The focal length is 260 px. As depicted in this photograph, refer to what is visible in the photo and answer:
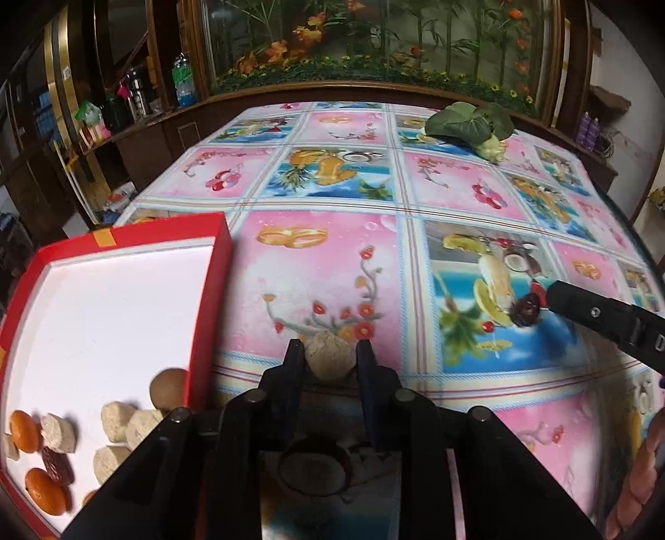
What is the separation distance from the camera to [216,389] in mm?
116

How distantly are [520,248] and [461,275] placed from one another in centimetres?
7.9

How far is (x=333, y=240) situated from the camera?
183 mm

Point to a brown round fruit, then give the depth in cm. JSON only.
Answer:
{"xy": [168, 388], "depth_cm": 9.4}

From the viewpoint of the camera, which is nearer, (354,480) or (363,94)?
(354,480)

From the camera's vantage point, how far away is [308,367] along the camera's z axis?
114 mm

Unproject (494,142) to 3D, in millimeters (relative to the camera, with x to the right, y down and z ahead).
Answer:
(230, -194, 265)

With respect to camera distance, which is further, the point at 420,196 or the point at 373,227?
the point at 420,196

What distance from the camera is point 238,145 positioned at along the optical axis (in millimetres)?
316

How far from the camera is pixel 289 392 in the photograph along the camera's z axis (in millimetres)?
82

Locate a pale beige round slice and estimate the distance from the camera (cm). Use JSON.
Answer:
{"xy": [330, 358], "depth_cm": 11.2}

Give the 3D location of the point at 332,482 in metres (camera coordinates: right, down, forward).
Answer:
(0.001, 0.089, 0.088)

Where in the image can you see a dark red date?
(57, 465)

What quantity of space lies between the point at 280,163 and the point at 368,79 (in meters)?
1.031

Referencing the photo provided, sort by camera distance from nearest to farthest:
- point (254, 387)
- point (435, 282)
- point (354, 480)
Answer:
point (354, 480), point (254, 387), point (435, 282)

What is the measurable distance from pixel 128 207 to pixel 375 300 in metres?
0.282

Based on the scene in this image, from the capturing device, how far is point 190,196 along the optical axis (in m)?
0.233

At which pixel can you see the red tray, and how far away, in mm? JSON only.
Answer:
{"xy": [220, 290], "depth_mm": 148}

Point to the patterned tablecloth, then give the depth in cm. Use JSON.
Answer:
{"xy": [315, 266], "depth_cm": 16.8}

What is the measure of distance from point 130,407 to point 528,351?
234 mm

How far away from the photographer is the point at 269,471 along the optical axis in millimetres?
91

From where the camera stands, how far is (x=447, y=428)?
0.065 meters
